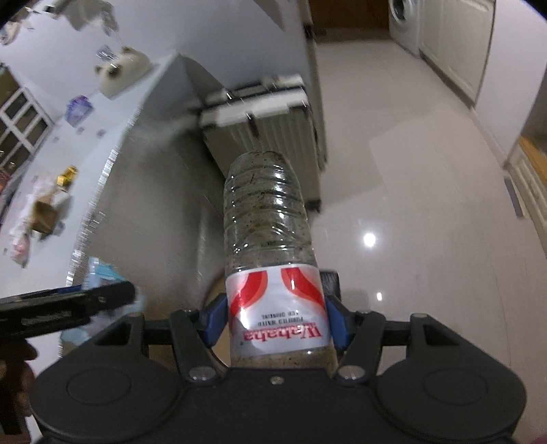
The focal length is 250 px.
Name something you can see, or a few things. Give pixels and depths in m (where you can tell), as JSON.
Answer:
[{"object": "grey suitcase", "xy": [263, 116], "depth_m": 0.665}, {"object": "tabletop", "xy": [51, 171]}, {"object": "dirty clear bottle", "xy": [268, 232]}, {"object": "brown paper scrap", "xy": [44, 213]}]

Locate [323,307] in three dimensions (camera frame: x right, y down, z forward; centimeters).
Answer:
(2.2, 3.5, 12.1)

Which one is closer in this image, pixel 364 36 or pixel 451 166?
pixel 451 166

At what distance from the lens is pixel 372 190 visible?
1.082 metres

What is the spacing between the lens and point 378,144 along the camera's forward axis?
3.924 feet

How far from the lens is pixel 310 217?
3.574ft

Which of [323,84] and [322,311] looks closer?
[322,311]

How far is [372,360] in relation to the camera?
0.061 m

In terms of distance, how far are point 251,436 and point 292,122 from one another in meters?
0.746

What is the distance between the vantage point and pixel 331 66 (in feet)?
5.497

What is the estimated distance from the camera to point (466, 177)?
1.000 m

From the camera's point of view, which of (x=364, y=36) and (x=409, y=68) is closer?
(x=409, y=68)

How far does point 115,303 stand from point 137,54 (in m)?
0.721

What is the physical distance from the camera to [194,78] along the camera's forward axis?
70.9 cm

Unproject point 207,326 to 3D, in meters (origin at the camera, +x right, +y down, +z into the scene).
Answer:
(-0.029, 0.036, 0.095)

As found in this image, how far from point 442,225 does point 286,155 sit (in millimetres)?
725

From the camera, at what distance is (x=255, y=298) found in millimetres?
116

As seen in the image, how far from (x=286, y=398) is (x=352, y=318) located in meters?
0.057
